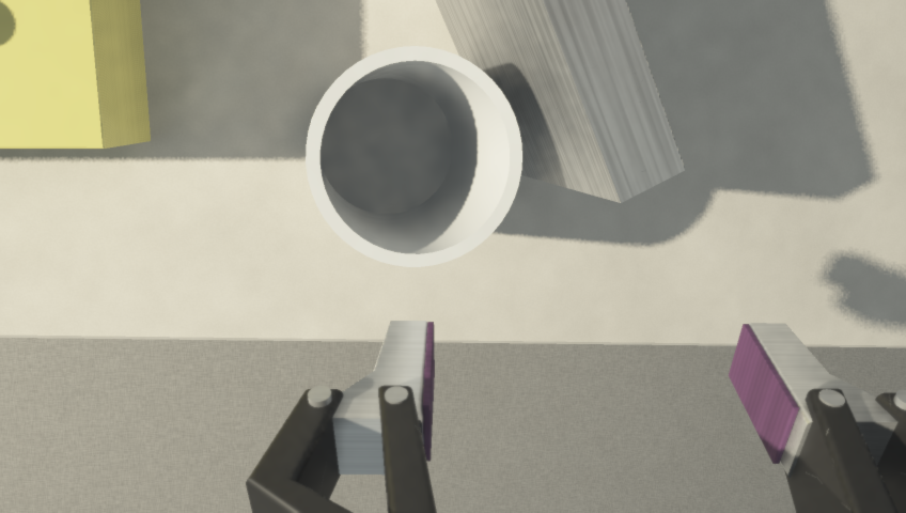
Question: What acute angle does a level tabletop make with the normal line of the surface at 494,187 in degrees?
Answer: 0

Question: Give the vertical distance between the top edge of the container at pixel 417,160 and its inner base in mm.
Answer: 97

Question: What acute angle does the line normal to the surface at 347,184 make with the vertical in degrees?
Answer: 0

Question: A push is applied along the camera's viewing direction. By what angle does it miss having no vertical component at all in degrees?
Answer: 73

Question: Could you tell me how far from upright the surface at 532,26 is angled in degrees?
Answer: 0

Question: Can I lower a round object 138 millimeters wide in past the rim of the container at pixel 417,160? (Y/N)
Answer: N

